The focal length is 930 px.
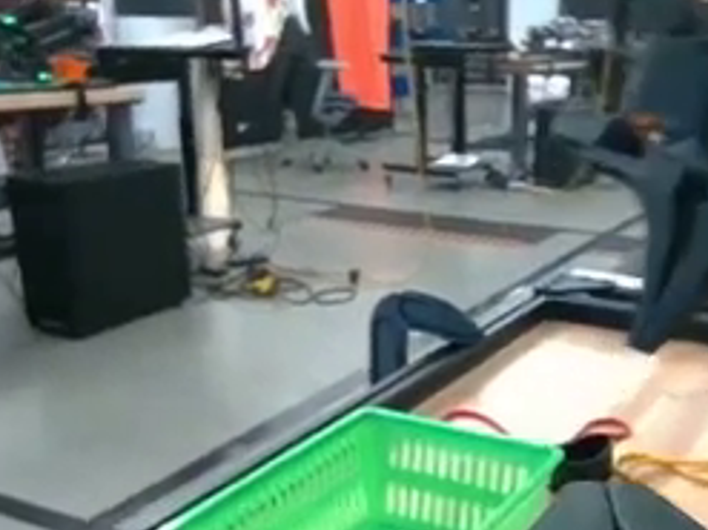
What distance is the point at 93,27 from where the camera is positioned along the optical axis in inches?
168.84

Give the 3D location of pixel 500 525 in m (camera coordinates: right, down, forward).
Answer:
(0.059, 0.106, 0.366)

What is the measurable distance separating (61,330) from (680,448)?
3387 millimetres

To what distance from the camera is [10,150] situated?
13.184 feet

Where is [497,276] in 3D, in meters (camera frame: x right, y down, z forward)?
(0.673, 0.053, 4.309)

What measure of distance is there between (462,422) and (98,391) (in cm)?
267.8

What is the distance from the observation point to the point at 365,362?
131.19 inches

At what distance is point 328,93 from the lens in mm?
5419

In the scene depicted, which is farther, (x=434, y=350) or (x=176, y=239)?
(x=176, y=239)

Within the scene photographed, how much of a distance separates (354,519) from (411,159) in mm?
5762

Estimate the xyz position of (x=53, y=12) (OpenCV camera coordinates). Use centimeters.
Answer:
(-118.4, -100.6, 417.5)

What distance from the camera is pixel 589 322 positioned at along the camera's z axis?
2.588 ft

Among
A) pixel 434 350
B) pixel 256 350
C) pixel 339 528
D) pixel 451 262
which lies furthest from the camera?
pixel 451 262

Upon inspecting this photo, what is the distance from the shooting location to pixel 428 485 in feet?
1.49

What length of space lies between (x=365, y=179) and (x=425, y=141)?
18.84 inches

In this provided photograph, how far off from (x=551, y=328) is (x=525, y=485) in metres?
0.41

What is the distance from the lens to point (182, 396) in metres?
3.04

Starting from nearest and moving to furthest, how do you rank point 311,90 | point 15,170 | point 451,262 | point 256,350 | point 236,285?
point 256,350
point 15,170
point 236,285
point 451,262
point 311,90

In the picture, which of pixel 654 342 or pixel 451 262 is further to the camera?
pixel 451 262

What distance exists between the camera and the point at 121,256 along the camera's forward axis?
3.75m

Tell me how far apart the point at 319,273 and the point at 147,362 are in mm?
1158

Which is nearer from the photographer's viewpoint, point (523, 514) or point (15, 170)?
point (523, 514)

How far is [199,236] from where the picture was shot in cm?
446.5
